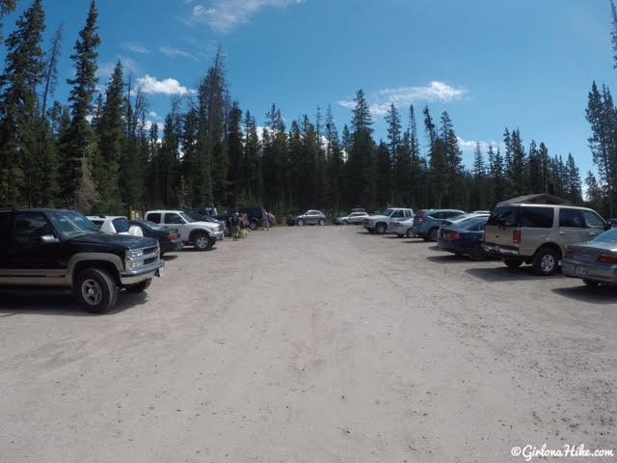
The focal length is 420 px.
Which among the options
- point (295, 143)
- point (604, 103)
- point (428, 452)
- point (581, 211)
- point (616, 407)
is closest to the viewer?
point (428, 452)

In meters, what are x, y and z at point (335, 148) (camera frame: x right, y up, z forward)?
(5.04, 15.29, 76.88)

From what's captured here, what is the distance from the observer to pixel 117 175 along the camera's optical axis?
145ft

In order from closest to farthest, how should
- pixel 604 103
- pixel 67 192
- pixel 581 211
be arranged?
pixel 581 211 < pixel 67 192 < pixel 604 103

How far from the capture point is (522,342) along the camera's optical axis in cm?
607

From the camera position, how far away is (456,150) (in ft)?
254

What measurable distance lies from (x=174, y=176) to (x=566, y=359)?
63.2 meters

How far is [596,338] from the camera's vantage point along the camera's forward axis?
20.7ft

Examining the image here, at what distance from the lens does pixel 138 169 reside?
5538 cm

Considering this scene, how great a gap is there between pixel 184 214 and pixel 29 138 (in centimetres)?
2528

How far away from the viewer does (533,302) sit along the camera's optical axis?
8.67 meters

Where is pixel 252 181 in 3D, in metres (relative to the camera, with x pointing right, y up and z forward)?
(-9.81, 8.64, 72.94)

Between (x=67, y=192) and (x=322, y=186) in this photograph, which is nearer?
(x=67, y=192)

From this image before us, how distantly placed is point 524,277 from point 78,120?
36219 mm

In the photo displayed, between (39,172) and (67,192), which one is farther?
(39,172)

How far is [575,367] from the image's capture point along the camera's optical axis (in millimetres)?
5145

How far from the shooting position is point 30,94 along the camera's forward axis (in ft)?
113

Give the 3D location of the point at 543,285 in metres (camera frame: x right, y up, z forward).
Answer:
(5.87, -1.36, 10.48)

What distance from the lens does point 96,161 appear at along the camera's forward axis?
40938 millimetres

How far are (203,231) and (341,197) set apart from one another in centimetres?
5689

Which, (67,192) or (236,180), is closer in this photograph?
(67,192)

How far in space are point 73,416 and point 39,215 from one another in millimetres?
5843

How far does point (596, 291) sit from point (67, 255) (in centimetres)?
1151
